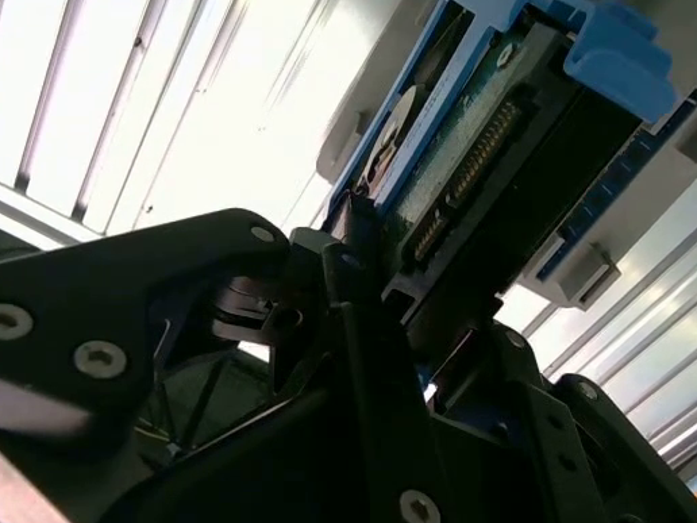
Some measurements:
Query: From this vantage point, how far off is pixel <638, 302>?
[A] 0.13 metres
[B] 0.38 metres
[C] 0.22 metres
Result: [B] 0.38 metres
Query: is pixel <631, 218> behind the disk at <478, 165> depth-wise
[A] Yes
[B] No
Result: [A] Yes
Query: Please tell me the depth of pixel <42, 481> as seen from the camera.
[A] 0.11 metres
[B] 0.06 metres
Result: [B] 0.06 metres
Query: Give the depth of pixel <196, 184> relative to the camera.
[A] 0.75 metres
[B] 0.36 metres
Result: [B] 0.36 metres
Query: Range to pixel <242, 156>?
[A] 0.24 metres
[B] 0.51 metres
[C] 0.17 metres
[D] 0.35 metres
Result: [D] 0.35 metres
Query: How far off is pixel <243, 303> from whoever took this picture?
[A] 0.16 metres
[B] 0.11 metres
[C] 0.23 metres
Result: [B] 0.11 metres
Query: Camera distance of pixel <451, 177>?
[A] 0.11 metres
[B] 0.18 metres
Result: [A] 0.11 metres
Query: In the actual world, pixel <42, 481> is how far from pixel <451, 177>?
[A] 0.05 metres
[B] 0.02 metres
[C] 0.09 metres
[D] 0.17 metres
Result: [C] 0.09 metres
